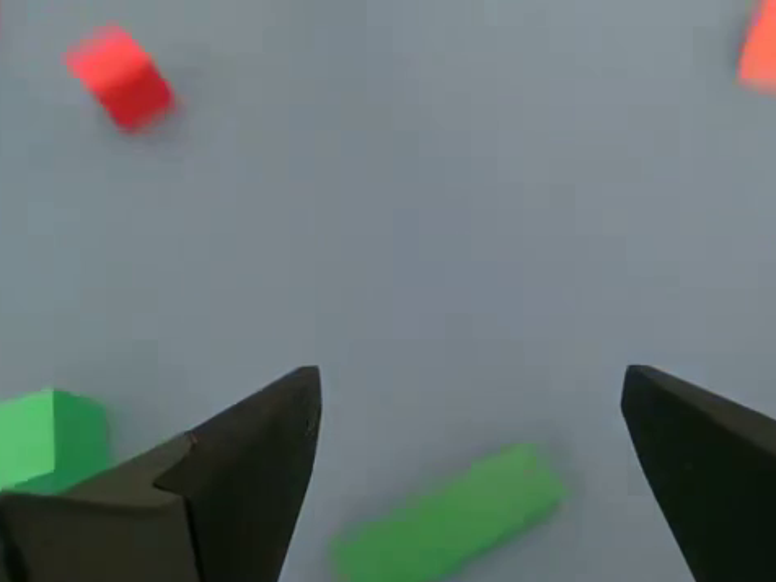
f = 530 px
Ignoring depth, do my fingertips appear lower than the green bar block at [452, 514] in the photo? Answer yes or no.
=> no
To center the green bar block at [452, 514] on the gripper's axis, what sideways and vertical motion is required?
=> left 0.1 centimetres and down 6.8 centimetres
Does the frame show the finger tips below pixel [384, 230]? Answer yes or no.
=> yes
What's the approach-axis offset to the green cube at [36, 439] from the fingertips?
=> 4.7 centimetres
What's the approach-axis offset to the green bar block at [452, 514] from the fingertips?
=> 3.7 centimetres
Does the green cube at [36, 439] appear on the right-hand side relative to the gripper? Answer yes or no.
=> no
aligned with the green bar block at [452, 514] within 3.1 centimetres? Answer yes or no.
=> no
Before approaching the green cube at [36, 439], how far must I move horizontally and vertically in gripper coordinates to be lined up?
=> left 13.6 centimetres and down 4.8 centimetres
